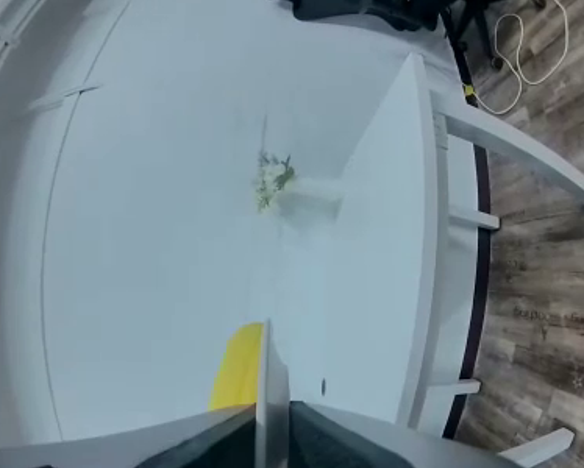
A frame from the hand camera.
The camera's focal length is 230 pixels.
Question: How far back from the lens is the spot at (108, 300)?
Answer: about 0.841 m

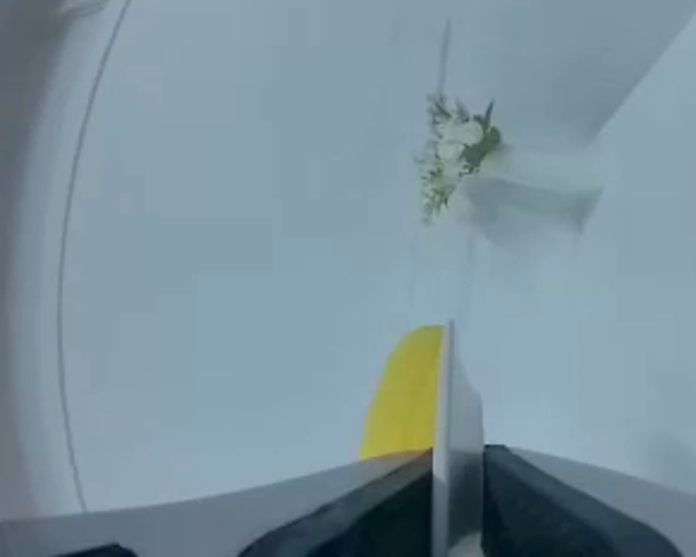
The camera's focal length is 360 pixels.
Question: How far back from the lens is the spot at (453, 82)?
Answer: about 0.682 m

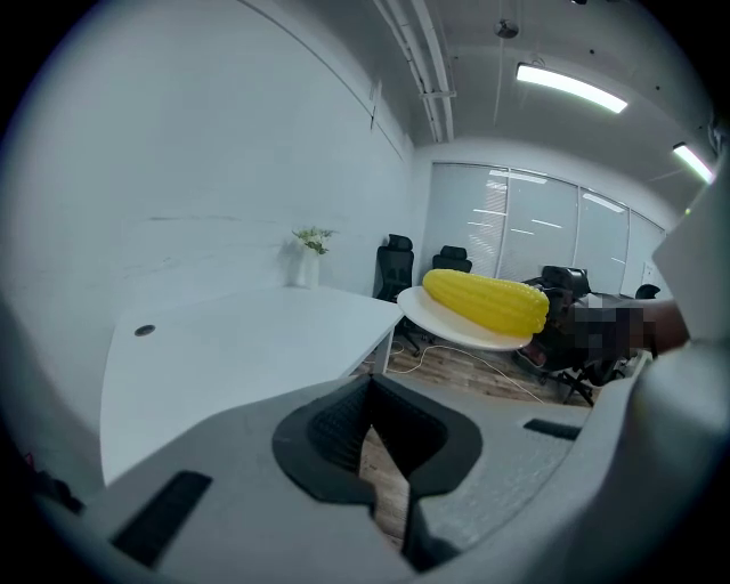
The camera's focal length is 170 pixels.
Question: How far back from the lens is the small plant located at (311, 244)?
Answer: about 0.827 m

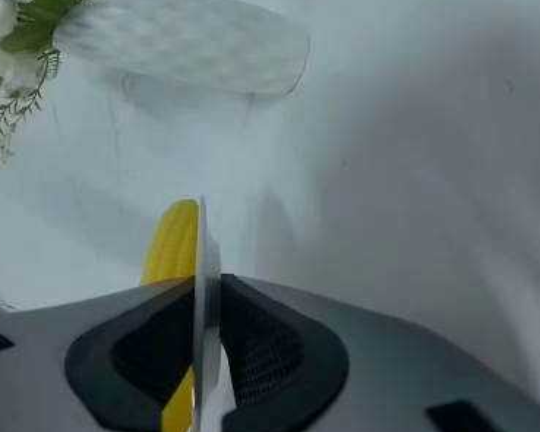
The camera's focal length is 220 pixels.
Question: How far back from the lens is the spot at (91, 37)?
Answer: about 0.088 m

